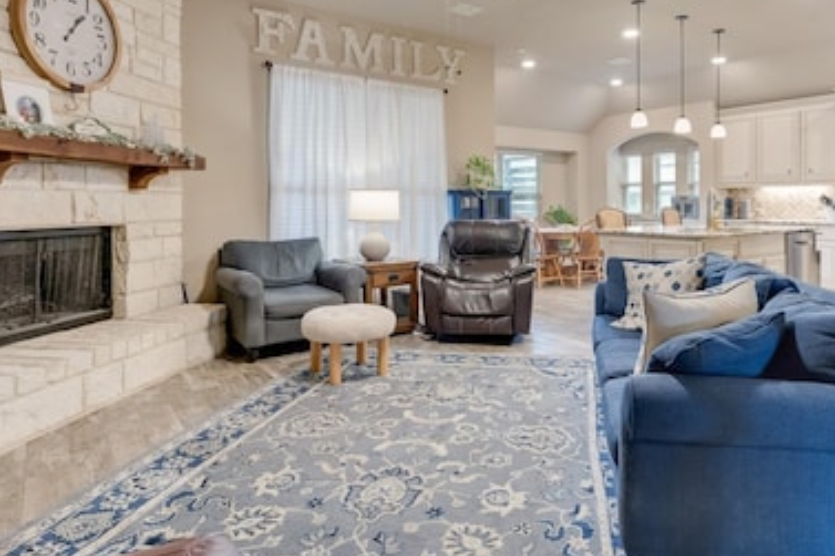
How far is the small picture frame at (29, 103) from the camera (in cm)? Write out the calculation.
Endpoints: (1, 100), (50, 100)
Real size ≈ 27.0 cm
Apparent size = 50 − 1 = 49 px
Focal length ≈ 570 px
Depth = focal length × real size ÷ apparent size = 570 × 27.0 ÷ 49 = 314.1 cm
